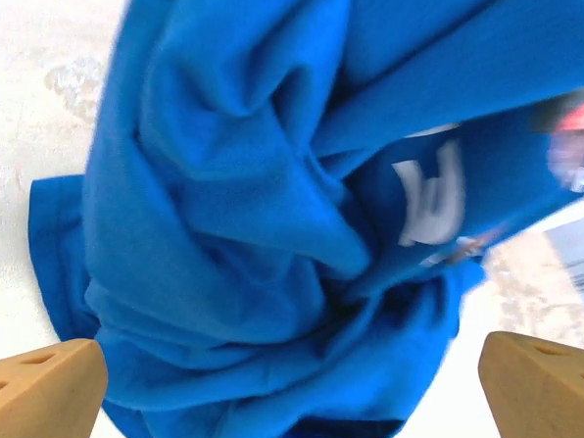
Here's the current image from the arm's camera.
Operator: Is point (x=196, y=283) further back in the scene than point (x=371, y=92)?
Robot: yep
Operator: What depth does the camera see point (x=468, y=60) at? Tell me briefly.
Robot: The camera is separated from point (x=468, y=60) by 3.0 in.
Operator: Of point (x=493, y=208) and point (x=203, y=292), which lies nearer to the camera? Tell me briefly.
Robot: Of point (x=493, y=208) and point (x=203, y=292), the camera is closer to point (x=493, y=208).
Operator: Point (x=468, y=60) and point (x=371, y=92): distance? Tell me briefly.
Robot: Measured point to point, point (x=468, y=60) and point (x=371, y=92) are 0.8 in apart.
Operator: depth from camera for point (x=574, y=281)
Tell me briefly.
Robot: Seen from the camera, point (x=574, y=281) lies at a depth of 25.2 in.
